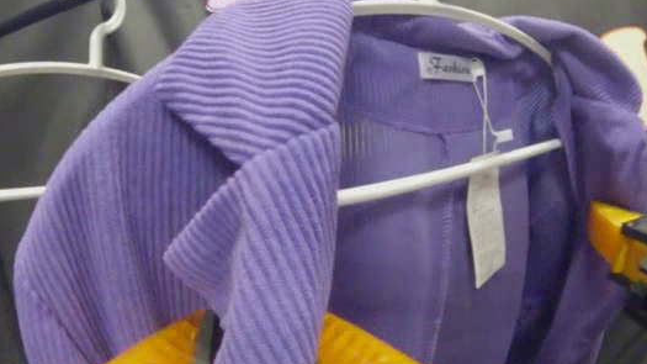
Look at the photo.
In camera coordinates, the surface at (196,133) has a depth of 13 centimeters.
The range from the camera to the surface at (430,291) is 22 centimeters.
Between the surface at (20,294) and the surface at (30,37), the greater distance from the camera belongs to the surface at (30,37).
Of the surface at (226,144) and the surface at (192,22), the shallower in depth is the surface at (226,144).
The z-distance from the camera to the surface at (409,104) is 20 centimeters.
